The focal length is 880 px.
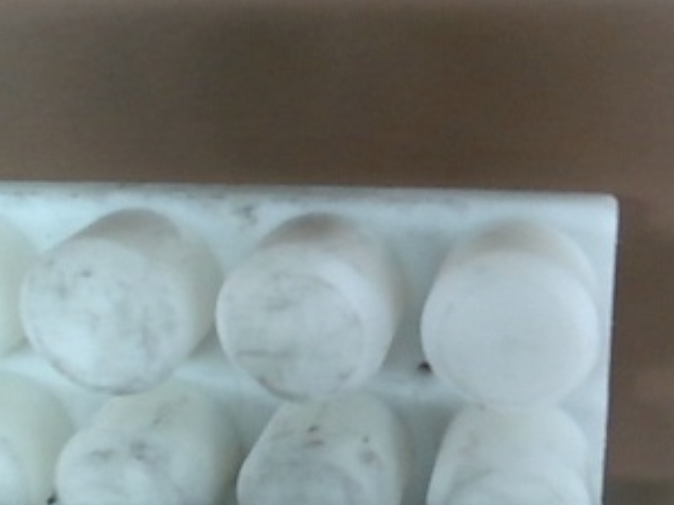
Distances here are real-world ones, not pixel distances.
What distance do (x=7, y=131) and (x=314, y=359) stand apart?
0.073 metres

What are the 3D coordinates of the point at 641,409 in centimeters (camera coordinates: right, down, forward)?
(5.5, 2.8, 15.2)

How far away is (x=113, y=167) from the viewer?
16.1 cm

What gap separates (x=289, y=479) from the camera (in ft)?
0.456

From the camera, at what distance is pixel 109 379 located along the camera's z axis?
142 mm

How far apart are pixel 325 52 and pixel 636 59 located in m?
0.051

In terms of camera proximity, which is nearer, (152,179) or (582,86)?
(582,86)

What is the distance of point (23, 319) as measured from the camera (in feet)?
0.466

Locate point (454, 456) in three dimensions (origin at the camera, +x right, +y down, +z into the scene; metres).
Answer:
(0.018, 0.032, 0.135)

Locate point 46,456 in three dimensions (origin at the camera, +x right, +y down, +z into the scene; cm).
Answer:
(-4.8, 3.5, 15.8)

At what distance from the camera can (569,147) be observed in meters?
0.140

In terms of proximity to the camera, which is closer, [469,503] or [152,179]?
[469,503]

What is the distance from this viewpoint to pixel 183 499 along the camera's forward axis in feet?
0.485

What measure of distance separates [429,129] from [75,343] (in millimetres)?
65

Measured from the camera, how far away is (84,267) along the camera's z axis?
13.7 centimetres

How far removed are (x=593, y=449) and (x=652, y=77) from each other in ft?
0.201

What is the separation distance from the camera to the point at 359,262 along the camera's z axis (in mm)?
130

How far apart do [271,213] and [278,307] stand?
0.018m

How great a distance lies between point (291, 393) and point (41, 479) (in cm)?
5.2

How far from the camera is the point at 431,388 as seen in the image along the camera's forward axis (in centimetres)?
14.5

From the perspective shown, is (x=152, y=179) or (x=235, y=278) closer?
(x=235, y=278)
